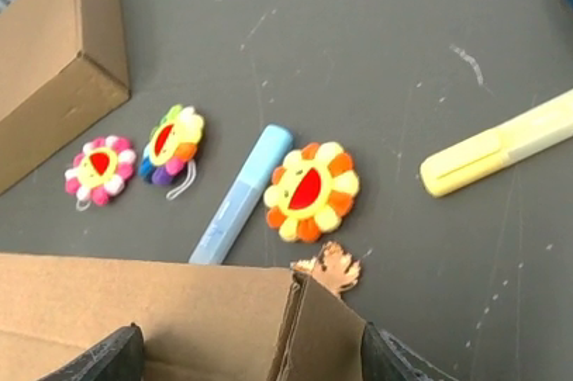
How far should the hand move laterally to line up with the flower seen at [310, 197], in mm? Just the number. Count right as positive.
31

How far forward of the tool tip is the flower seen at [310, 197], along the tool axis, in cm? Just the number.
17.3

